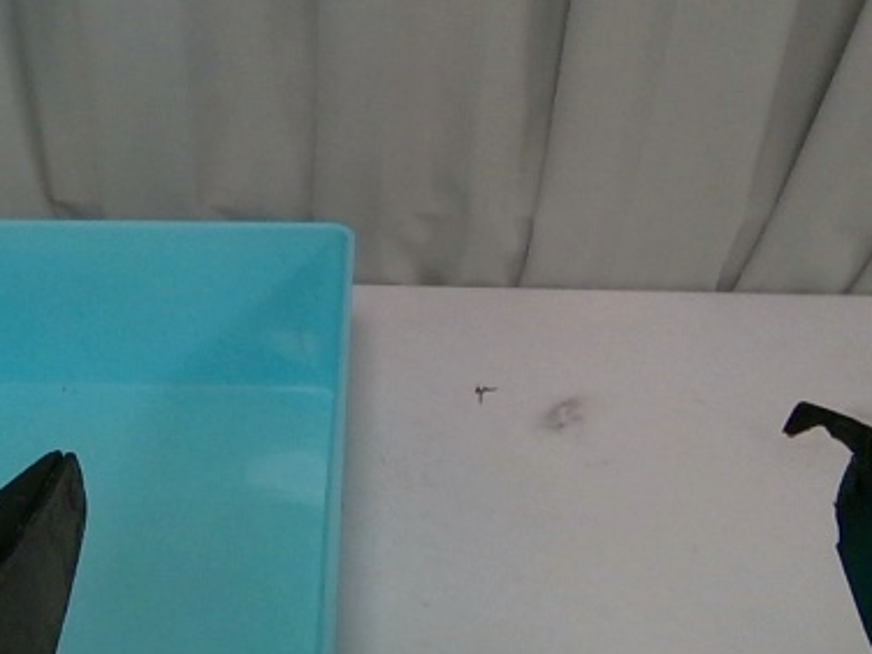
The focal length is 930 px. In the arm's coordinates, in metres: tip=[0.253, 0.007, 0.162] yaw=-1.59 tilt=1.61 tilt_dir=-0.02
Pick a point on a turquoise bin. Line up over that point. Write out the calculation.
Turquoise bin: pixel (170, 353)
Spot straight below the gripper: below the picture
Offset right in the picture ≈ -0.107 m
Offset up in the picture ≈ 0.348 m
Picture right, in the arm's axes = (cos(yaw), sin(yaw)) = (cos(-1.59), sin(-1.59)) = (-0.019, -1.000)
Picture up, in the arm's axes = (-sin(yaw), cos(yaw)) = (1.000, -0.019)
Move = offset right · picture right + offset up · picture up = -0.107 · (-0.019, -1.000) + 0.348 · (1.000, -0.019) = (0.350, 0.100) m
New position = tip + move = (0.253, 0.007) + (0.350, 0.100) = (0.603, 0.107) m
Distance to move = √(0.350² + 0.100²) = 0.364 m
Lined up before the move (within 0.02 m)? 0.364 ≥ 0.02, so no
